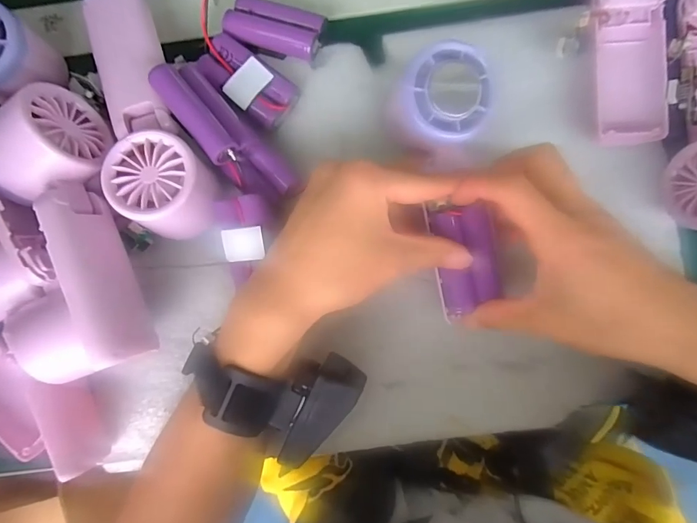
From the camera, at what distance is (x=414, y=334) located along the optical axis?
0.286 meters

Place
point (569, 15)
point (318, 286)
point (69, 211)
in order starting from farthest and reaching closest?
point (569, 15) → point (69, 211) → point (318, 286)

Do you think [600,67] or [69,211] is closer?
[69,211]

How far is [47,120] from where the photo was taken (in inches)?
9.17

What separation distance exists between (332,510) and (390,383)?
0.163m

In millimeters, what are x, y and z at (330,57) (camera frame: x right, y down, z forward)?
(-13, -145, 297)

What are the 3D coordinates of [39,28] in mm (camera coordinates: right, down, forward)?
(-231, -173, 312)

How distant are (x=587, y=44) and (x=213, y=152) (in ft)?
0.828

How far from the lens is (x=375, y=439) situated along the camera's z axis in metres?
0.277

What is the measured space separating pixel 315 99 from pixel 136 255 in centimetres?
16.4

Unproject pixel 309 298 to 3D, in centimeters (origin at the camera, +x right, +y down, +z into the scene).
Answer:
(-2.0, 2.0, 21.4)

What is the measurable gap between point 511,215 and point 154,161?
20.3cm

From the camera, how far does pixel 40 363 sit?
0.245 m

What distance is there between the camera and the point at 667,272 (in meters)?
0.215

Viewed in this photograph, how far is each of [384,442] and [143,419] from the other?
167 mm

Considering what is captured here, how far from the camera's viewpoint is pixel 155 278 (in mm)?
286

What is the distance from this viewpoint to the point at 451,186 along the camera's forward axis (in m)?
0.230

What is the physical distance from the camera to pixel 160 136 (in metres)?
0.242

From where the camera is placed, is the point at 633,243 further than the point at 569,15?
No

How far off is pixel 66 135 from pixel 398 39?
22.4cm

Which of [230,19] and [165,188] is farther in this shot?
[230,19]

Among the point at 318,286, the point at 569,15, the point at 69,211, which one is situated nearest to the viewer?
the point at 318,286

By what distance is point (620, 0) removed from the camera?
0.268m
